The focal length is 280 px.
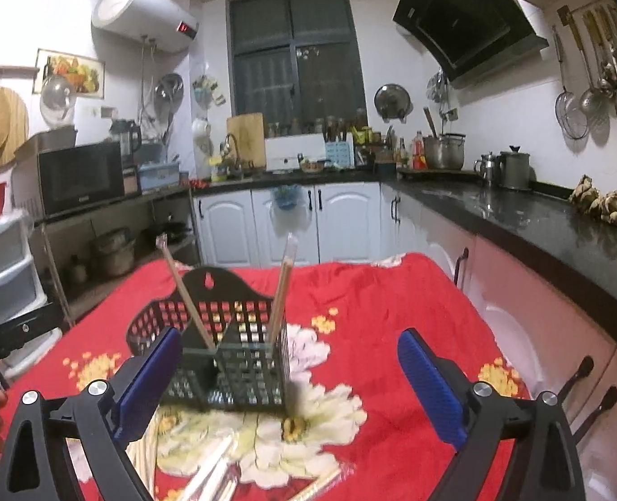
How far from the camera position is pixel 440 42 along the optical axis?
1.06 m

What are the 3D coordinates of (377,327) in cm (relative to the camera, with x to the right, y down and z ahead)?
(11.0, 12.0, 41.6)

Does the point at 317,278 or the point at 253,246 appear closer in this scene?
the point at 317,278

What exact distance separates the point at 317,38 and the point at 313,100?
642mm

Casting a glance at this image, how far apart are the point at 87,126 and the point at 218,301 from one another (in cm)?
165.6

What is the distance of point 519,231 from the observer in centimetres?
31.7

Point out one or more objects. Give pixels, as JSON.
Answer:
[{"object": "black countertop", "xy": [540, 230]}]

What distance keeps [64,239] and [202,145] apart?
54.45 inches

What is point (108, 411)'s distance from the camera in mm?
53

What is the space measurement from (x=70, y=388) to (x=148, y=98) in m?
2.12

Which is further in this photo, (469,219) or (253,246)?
(253,246)

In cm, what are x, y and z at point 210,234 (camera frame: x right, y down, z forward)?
(-69.0, -11.8, 185.7)

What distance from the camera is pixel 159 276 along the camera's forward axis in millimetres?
663

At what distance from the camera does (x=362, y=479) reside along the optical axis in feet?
0.61

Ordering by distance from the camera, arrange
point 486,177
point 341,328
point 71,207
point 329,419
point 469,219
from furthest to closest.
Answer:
1. point 486,177
2. point 71,207
3. point 469,219
4. point 341,328
5. point 329,419

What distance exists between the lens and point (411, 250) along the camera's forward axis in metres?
1.03

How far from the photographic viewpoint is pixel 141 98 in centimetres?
155.4

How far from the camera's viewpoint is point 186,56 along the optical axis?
1686 millimetres
